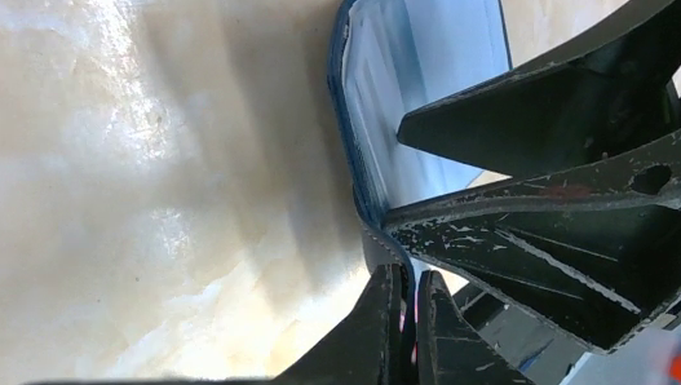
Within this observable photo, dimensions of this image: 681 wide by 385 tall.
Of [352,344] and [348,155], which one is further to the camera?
[348,155]

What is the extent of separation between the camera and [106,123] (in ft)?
0.499

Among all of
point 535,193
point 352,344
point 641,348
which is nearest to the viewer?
point 352,344

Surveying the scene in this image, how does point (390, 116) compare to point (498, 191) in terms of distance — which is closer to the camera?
point (498, 191)

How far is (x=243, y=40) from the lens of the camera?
17.3 centimetres

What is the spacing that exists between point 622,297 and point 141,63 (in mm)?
145

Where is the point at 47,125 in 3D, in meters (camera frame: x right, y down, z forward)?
(-0.070, -0.016, 0.143)

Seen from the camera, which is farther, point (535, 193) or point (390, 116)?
point (390, 116)

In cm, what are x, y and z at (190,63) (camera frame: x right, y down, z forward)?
(-4.1, -3.6, 16.4)

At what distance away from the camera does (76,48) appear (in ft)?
0.471

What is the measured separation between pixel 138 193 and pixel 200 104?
31 millimetres

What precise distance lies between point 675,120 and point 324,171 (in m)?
0.120

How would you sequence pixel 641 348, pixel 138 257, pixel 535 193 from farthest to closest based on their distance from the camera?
pixel 641 348 → pixel 138 257 → pixel 535 193

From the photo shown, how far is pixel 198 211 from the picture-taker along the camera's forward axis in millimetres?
176

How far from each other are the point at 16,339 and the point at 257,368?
0.269 feet

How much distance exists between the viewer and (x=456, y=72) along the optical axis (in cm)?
24.0

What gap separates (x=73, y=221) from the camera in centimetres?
15.2

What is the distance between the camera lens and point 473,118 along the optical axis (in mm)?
193

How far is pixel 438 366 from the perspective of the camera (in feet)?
0.263

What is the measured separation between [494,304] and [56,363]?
23.9 cm

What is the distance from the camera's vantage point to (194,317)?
7.22 inches

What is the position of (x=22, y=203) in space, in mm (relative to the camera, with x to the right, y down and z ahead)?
(-76, 3, 143)
